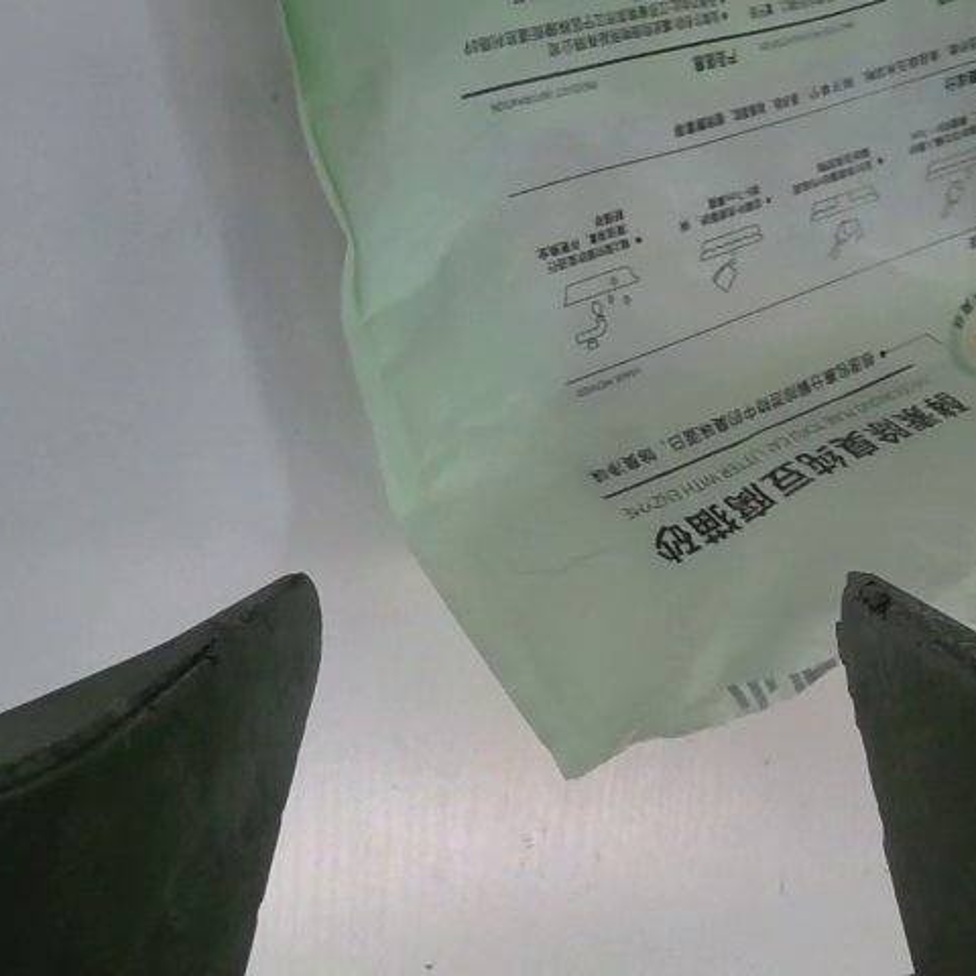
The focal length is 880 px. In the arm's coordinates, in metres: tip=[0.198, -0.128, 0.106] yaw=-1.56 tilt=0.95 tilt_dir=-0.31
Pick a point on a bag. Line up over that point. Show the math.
Bag: at (718, 214)
Where the gripper would land: (453, 562)
Error right in the image: about 0.076 m
Error up in the image: about 0.096 m
Image right, in the arm's axes = (cos(yaw), sin(yaw)) = (cos(-1.56), sin(-1.56)) = (0.011, -1.000)
Image up, in the arm's axes = (-sin(yaw), cos(yaw)) = (1.000, 0.011)
Move = error right * image right + error up * image up = 0.076 * (0.011, -1.000) + 0.096 * (1.000, 0.011) = (0.097, -0.075) m
Goal = tip + move = (0.198, -0.128) + (0.097, -0.075) = (0.295, -0.203) m
Length of the move = sqrt(0.097^2 + (-0.075)^2) = 0.123 m
Lined up to begin with (within 0.02 m)? 0.123 >= 0.02, so no
